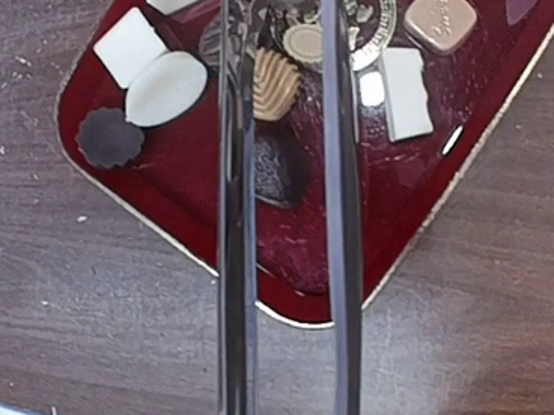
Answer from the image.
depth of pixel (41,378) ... 0.263 m.
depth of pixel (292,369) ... 0.233 m.
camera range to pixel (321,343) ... 0.228 m.
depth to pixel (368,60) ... 0.207 m.
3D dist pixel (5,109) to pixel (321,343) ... 0.206 m.
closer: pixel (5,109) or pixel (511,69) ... Pixel (511,69).
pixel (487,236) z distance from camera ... 0.209 m.
